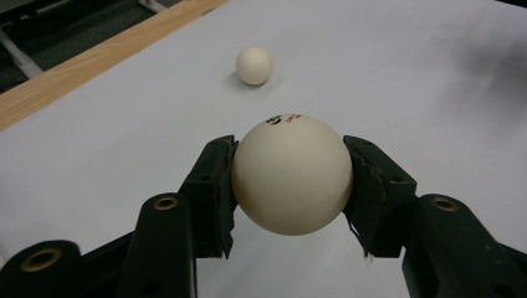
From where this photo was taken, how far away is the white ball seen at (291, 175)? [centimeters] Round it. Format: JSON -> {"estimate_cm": 7}
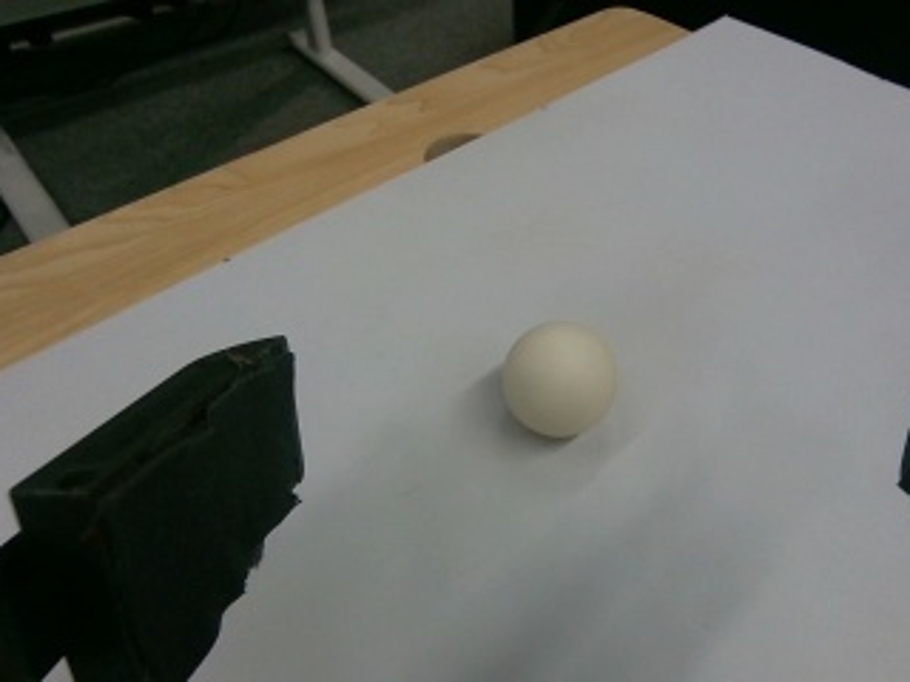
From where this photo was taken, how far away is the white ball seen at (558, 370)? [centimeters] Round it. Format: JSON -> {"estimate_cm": 20}
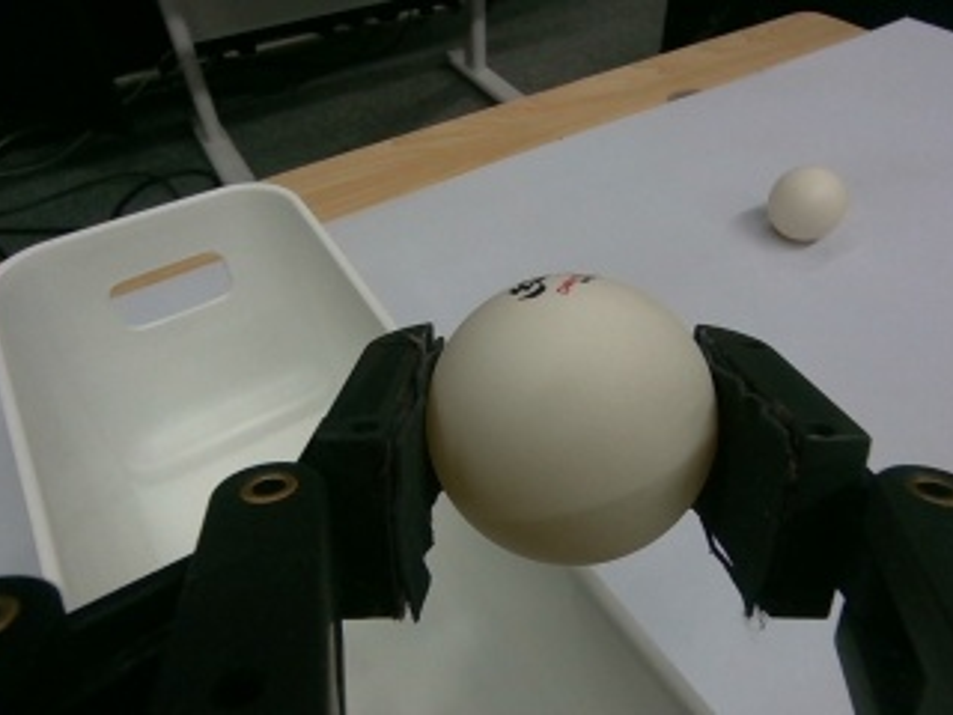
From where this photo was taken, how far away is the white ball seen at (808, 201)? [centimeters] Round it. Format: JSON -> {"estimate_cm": 34}
